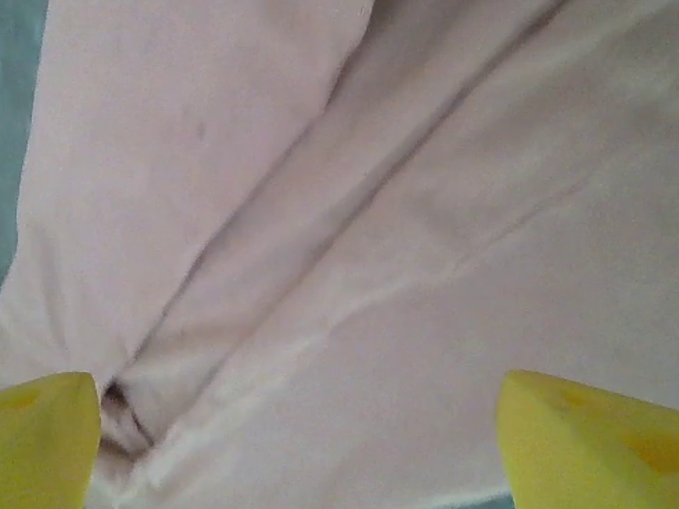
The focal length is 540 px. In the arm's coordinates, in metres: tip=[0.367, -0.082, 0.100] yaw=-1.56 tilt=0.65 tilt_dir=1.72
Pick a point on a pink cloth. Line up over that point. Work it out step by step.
Pink cloth: at (400, 212)
Going straight down, the gripper lands at: (475, 198)
Offset right in the image ≈ -0.021 m
Offset up in the image ≈ -0.013 m
Image right, in the arm's axes = (cos(yaw), sin(yaw)) = (cos(-1.56), sin(-1.56)) = (0.011, -1.000)
Image up, in the arm's axes = (-sin(yaw), cos(yaw)) = (1.000, 0.011)
Move = offset right × image right + offset up × image up = -0.021 × (0.011, -1.000) + (-0.013) × (1.000, 0.011) = (-0.013, 0.021) m
Goal = tip + move = (0.367, -0.082) + (-0.013, 0.021) = (0.354, -0.061) m
Distance to move = √((-0.013)² + 0.021²) = 0.025 m
Lined up already (within 0.02 m)? 0.025 ≥ 0.02, so no
